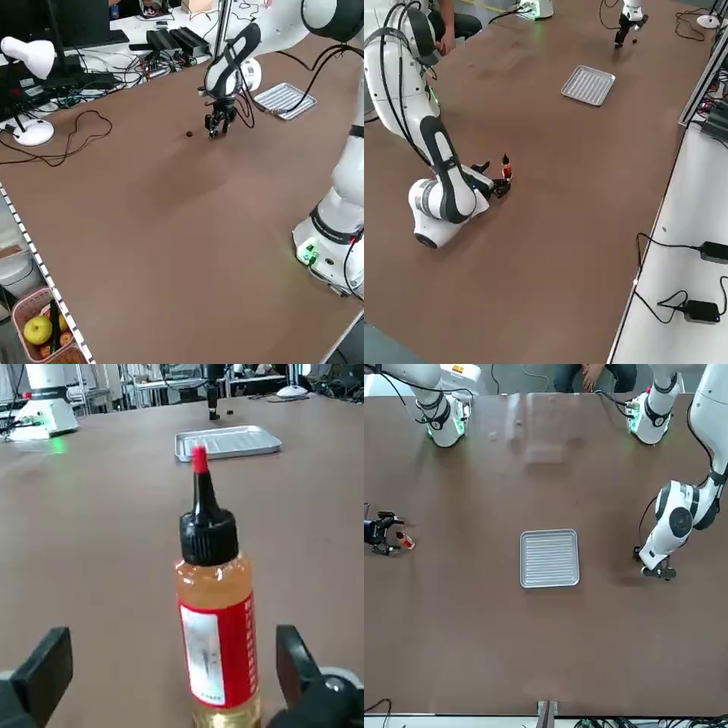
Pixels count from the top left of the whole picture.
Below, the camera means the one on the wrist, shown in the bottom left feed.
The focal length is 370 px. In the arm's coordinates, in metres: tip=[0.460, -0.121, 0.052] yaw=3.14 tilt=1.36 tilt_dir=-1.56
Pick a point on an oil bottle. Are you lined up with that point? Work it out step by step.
Oil bottle: at (215, 613)
Spot straight below the gripper: (177, 629)
Gap right in the image ≈ 0.017 m
Gap up in the image ≈ -0.011 m (measured in the arm's xy plane; from this camera angle, the point appears above the landing spot)
Image right, in the arm's axes = (cos(yaw), sin(yaw)) = (cos(3.14), sin(3.14)) = (-1.000, 0.002)
Image up, in the arm's axes = (-sin(yaw), cos(yaw)) = (-0.002, -1.000)
Move = gap right · image right + gap up · image up = 0.017 · (-1.000, 0.002) + (-0.011) · (-0.002, -1.000) = (-0.017, 0.011) m
Goal = tip + move = (0.460, -0.121) + (-0.017, 0.011) = (0.443, -0.110) m
Length of the move = √((-0.017)² + 0.011²) = 0.02025 m
Lined up (within 0.02 m)? 0.02025 ≥ 0.02, so no
